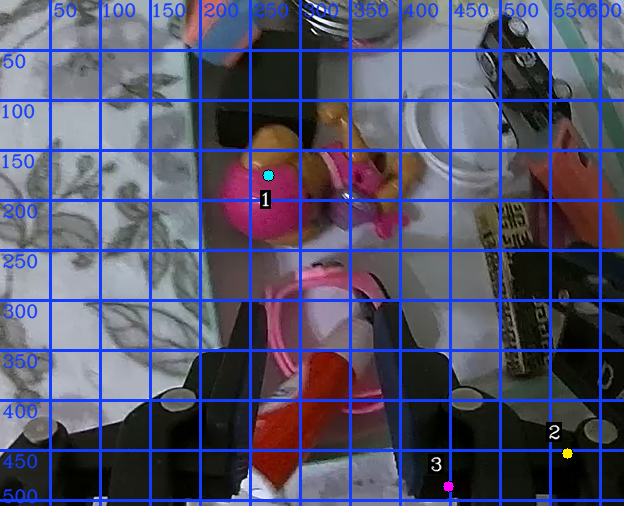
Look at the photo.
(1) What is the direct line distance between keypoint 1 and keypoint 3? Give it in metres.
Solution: About 0.118 meters
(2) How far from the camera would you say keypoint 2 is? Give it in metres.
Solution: About 0.070 meters
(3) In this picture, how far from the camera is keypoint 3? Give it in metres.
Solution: About 0.072 meters
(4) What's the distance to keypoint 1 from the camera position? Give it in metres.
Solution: About 0.159 meters
